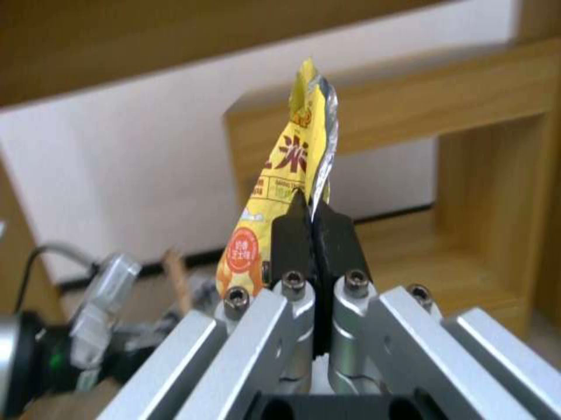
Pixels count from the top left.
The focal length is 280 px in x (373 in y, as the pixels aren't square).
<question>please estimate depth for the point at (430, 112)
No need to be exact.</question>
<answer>about 49 cm</answer>
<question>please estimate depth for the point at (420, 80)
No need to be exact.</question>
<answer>about 48 cm</answer>
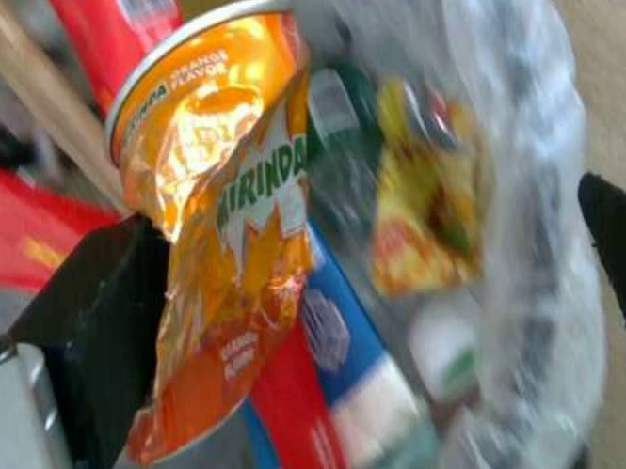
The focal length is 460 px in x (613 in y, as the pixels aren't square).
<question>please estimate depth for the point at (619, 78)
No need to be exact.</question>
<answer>about 45 cm</answer>
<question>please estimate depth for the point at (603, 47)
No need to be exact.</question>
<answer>about 47 cm</answer>
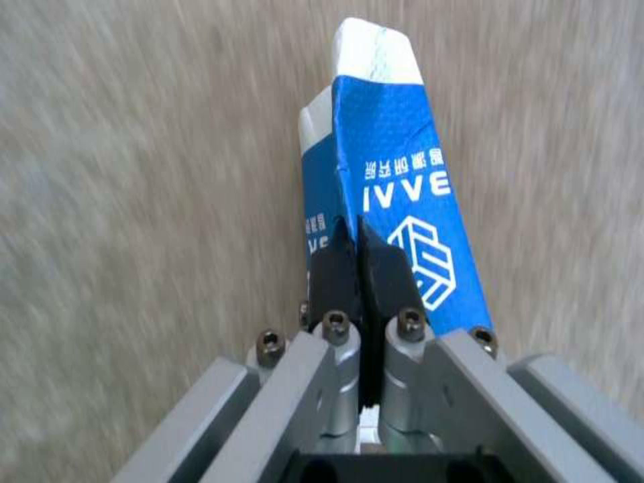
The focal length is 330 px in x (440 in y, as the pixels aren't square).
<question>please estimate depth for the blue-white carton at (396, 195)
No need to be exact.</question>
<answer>about 15 cm</answer>
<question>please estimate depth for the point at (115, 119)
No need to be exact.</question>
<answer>about 17 cm</answer>
